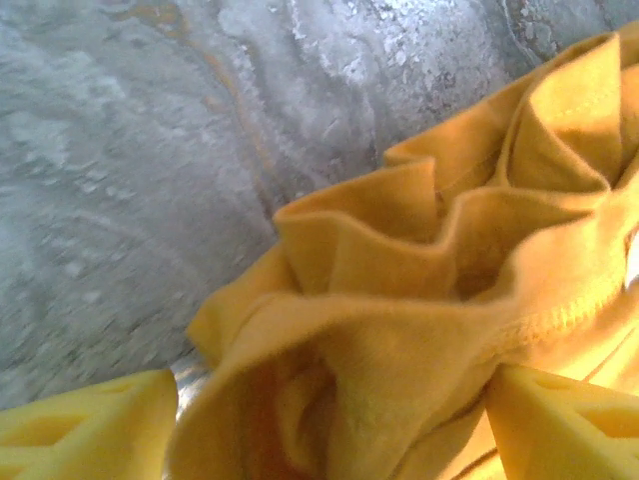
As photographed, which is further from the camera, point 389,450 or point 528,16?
point 528,16

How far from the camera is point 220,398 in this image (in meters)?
0.073

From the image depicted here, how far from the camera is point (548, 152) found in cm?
9.4

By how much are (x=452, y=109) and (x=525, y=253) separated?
2.59 inches

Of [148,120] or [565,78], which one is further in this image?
[565,78]

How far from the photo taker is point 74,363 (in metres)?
0.082

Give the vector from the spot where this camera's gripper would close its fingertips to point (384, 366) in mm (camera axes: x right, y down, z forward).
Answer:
(9, -13, -24)

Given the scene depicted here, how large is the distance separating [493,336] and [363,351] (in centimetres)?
2.8

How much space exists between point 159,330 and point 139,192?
3.2 centimetres

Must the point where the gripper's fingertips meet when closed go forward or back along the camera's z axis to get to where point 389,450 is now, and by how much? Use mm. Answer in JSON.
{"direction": "back", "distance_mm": 19}

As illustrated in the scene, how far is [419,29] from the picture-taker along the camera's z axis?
0.116 m

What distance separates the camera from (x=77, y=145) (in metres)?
0.076

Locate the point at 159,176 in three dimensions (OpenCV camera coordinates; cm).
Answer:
(-3.6, -1.4, 8.5)

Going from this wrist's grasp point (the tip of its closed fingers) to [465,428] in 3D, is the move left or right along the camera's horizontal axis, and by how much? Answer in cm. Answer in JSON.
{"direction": "right", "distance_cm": 3.1}

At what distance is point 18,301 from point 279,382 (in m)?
0.053

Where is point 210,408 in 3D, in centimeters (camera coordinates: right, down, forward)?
(-2.1, 3.1, 7.3)

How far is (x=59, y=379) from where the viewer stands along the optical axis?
81mm

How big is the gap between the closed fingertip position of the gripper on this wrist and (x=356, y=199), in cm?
4.5

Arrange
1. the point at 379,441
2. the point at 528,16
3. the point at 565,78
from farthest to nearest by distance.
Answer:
the point at 528,16
the point at 565,78
the point at 379,441

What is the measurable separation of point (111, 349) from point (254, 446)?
0.123 ft

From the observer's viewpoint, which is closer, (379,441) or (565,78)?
(379,441)

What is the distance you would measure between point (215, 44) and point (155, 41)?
1.3 centimetres

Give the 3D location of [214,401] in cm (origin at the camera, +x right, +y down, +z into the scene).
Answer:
(-2.1, 3.0, 7.3)

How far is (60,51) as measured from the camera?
0.237ft

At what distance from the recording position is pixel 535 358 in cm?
8.7

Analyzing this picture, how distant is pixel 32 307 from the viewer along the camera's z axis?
76mm

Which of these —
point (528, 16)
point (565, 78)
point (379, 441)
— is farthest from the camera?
point (528, 16)
